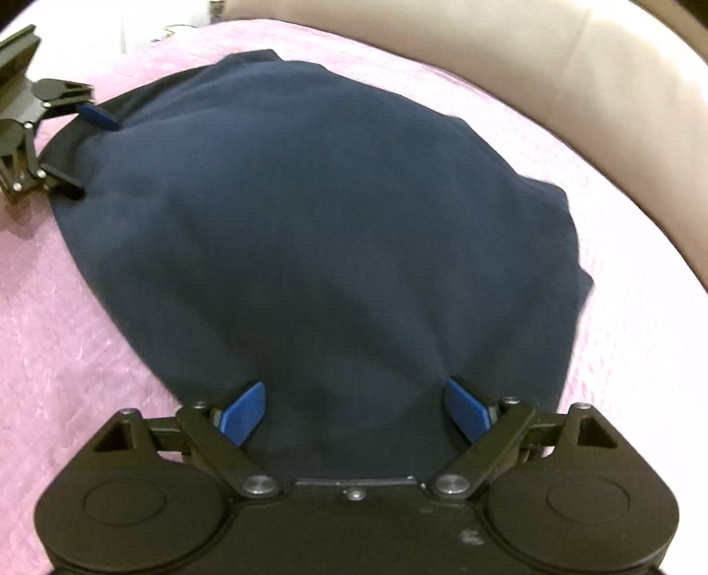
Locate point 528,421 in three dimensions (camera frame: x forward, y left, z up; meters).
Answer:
(0.078, -0.046, -0.031)

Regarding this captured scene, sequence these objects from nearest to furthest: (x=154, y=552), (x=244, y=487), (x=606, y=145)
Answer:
(x=154, y=552) < (x=244, y=487) < (x=606, y=145)

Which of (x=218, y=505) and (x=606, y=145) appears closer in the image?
(x=218, y=505)

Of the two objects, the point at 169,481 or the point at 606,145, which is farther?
the point at 606,145

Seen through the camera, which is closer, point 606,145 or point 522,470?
point 522,470

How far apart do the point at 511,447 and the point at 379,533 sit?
0.041m

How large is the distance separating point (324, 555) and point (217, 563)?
0.052 feet

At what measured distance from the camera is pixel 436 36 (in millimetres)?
447

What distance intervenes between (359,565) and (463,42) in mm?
674

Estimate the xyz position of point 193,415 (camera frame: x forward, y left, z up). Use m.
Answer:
(0.081, 0.047, -0.030)

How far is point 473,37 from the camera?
411 millimetres

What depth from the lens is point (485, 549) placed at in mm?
37

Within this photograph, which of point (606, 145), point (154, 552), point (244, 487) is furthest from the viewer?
point (606, 145)

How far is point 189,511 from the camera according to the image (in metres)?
0.042

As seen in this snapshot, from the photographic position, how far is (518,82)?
418 mm

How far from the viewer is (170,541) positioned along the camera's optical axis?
3.4 centimetres

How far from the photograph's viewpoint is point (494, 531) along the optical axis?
41 mm

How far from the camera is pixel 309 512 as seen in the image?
4.7 centimetres

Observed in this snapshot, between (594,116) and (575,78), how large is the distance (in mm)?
71

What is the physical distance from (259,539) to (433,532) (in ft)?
0.089

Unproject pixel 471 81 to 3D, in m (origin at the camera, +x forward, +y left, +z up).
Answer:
(0.468, -0.199, 0.411)

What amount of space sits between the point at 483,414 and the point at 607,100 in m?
0.571

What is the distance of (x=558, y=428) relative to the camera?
3.04 inches
